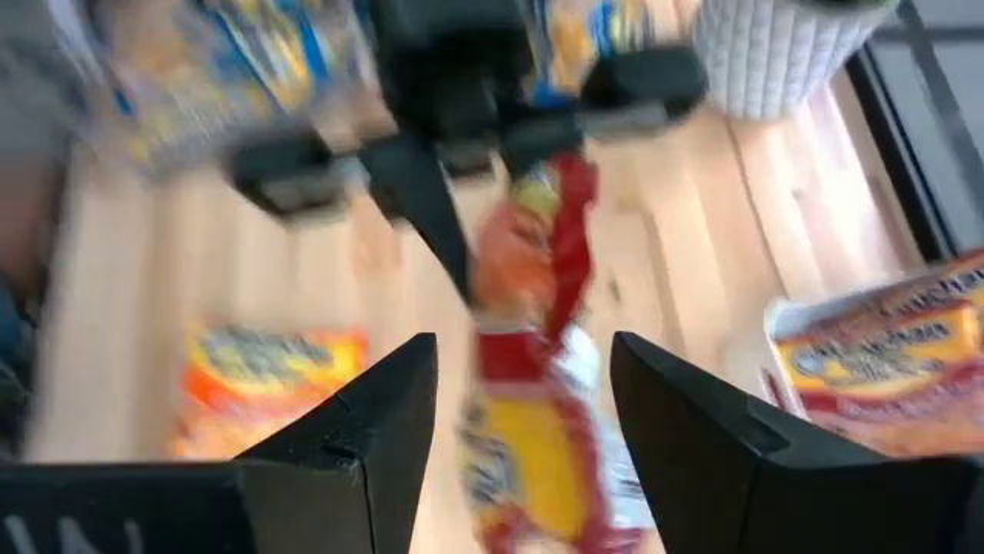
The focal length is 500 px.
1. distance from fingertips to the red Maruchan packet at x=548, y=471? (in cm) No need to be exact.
Around 5 cm
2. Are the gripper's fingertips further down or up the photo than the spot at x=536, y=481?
Up
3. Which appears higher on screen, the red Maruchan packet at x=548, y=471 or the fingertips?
The fingertips
